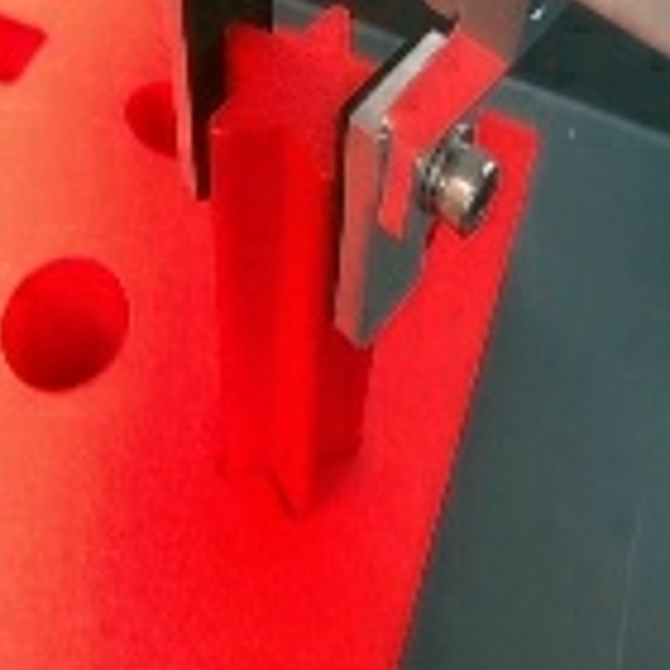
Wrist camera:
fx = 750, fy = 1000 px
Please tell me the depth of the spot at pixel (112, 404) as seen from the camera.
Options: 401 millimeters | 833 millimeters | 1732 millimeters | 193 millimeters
193 millimeters

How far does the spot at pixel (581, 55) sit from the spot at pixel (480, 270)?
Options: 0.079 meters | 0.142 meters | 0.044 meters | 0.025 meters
0.142 meters

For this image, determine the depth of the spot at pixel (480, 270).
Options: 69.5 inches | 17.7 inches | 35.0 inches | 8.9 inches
8.9 inches

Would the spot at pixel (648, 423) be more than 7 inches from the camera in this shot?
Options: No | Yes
Yes

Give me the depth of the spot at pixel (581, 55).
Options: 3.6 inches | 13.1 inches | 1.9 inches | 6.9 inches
13.1 inches

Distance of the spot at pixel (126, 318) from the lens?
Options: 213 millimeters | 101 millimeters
213 millimeters

